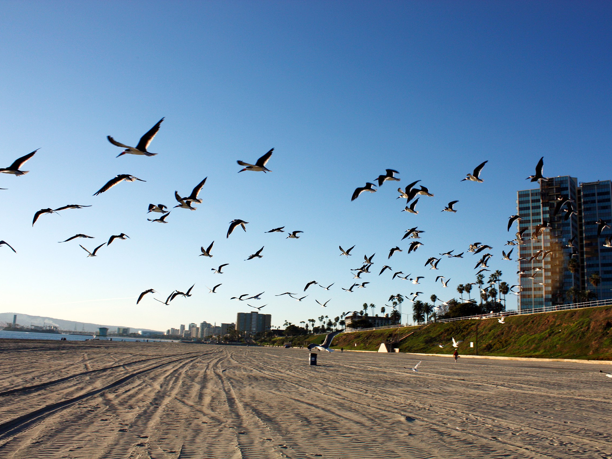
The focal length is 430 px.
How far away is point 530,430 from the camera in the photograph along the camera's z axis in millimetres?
10660

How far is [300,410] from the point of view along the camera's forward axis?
1297cm

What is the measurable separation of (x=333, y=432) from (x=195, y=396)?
704 cm

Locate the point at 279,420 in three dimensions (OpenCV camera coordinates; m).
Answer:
(-0.69, 5.00, 11.38)

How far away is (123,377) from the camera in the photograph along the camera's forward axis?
2141cm

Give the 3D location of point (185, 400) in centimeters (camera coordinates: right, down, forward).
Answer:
(-393, 560, 1424)

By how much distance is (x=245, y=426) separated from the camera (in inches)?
411

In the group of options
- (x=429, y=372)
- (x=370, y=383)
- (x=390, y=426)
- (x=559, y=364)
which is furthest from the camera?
(x=559, y=364)

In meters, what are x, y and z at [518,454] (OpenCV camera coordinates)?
(4.15, 4.38, 8.46)

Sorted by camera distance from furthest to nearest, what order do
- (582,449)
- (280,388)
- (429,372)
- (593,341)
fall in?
(593,341) → (429,372) → (280,388) → (582,449)

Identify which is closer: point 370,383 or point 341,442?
point 341,442

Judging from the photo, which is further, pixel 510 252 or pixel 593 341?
pixel 593 341

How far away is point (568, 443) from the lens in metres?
9.40

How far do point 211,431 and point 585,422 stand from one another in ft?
32.8

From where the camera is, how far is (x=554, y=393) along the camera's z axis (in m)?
18.9

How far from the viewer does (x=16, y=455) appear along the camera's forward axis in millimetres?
7581

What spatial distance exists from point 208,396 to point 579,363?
48268 millimetres

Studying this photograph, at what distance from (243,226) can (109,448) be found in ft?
58.7

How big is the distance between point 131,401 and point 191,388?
162 inches

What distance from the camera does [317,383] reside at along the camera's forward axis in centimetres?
2115

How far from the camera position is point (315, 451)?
8.34 metres

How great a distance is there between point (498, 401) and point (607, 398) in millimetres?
5059

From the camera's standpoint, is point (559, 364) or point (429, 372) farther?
point (559, 364)
